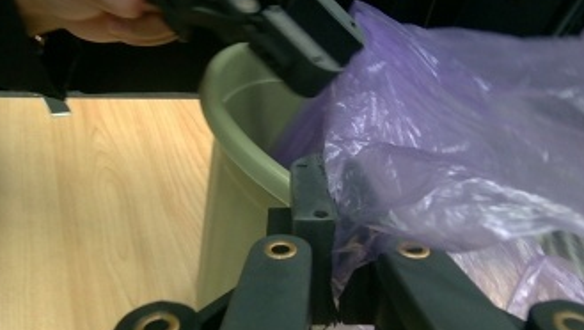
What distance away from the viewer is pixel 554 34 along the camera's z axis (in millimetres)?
1779

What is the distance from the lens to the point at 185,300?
317mm

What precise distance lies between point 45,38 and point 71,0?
0.062 meters

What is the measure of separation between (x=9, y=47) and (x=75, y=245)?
0.178 metres

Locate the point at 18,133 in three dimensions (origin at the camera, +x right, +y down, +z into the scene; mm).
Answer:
(-294, -33, 410)

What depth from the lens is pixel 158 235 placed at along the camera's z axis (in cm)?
36.2

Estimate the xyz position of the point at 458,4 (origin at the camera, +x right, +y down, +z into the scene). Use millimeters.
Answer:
(658, -633, 1502)

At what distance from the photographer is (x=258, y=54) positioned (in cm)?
16.2

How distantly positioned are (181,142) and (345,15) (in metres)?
0.349

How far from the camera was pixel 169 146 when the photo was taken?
471 mm

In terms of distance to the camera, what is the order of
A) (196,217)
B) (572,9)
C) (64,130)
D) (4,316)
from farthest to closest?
(572,9)
(64,130)
(196,217)
(4,316)

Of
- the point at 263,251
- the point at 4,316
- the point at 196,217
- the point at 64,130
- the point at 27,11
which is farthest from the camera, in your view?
the point at 64,130

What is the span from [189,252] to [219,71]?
204 millimetres

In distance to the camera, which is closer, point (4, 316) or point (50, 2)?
point (50, 2)

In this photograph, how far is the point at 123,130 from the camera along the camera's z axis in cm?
46.9

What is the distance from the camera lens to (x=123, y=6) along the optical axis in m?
0.157

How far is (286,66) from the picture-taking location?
0.160 meters

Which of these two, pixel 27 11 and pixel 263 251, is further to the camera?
pixel 27 11

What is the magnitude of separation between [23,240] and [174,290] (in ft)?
0.429

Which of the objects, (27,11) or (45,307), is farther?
(45,307)

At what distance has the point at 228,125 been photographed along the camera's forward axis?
18.0 cm

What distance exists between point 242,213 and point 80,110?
37.0 cm

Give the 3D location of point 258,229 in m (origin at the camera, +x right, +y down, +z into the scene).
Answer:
(-0.017, 0.033, 0.195)
